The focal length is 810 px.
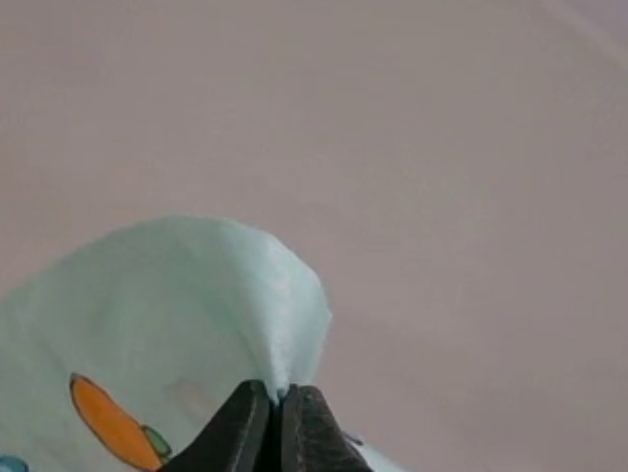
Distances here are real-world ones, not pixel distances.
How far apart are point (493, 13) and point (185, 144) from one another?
0.701 feet

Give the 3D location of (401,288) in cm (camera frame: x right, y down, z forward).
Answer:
(6.7, 4.1, 62.2)

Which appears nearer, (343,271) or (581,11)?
(581,11)

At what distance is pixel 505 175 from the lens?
0.568m

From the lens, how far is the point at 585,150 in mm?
558

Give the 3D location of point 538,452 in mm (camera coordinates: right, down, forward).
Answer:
(211, 203, 739)

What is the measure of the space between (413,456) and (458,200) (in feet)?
0.922

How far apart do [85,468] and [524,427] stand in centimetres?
59.8

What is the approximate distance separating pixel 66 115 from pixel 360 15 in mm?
200

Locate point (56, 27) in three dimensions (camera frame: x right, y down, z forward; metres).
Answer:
(-0.156, -0.126, 0.498)

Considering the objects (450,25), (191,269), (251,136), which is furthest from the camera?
(251,136)

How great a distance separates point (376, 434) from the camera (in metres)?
0.718

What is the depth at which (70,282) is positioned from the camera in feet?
0.605

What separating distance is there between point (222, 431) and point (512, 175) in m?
0.484

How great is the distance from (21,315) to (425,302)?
47.3 cm

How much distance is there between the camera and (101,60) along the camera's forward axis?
0.511 meters

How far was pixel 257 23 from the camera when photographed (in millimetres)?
501

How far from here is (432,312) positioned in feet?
2.088

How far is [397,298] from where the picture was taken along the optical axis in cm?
62.7

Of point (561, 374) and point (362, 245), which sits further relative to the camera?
point (561, 374)

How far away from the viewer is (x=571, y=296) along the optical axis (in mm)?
630

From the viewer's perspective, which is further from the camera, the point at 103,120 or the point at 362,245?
the point at 362,245

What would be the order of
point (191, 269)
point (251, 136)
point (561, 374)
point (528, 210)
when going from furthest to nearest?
point (561, 374) → point (528, 210) → point (251, 136) → point (191, 269)
